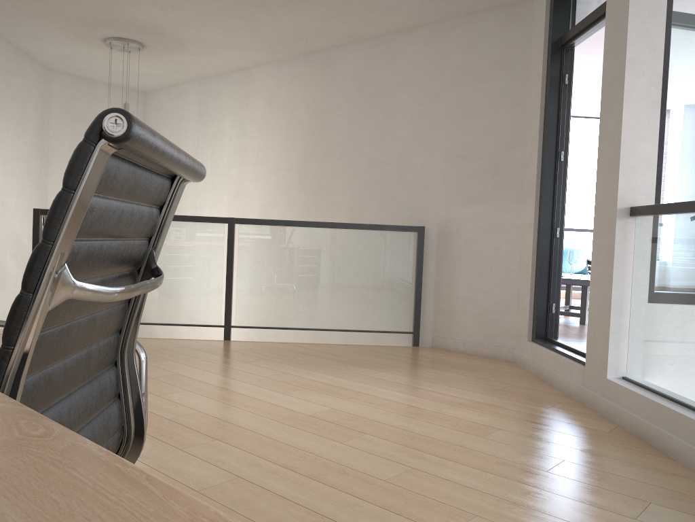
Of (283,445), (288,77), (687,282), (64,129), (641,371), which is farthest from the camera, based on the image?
(64,129)

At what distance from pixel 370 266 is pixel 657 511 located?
3.19 m

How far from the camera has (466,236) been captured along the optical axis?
4.82m

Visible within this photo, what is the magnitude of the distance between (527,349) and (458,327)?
0.70 meters

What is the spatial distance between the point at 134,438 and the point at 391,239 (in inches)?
157

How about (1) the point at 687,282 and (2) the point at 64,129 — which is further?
(2) the point at 64,129

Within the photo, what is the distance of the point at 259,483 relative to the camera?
82.8 inches

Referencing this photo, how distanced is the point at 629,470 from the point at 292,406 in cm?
156

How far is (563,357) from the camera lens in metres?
3.72

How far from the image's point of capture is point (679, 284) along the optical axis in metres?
2.73

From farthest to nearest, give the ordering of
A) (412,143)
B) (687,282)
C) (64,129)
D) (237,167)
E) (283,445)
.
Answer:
(64,129)
(237,167)
(412,143)
(687,282)
(283,445)

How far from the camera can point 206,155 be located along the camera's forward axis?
7120 millimetres

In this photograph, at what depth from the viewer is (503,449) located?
2569 mm

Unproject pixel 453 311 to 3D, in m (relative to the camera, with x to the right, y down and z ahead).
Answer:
(0.86, 0.41, 4.90)

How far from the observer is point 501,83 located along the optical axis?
182 inches

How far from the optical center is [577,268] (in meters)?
8.59

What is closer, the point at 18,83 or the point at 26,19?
the point at 26,19

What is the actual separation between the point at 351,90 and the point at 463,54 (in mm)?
1194

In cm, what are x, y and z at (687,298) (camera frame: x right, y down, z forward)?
(150, 17, 266)

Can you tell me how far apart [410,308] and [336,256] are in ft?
2.46

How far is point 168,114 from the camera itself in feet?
25.1

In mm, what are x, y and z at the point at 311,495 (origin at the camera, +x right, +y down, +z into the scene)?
(-122, 788, 2022)
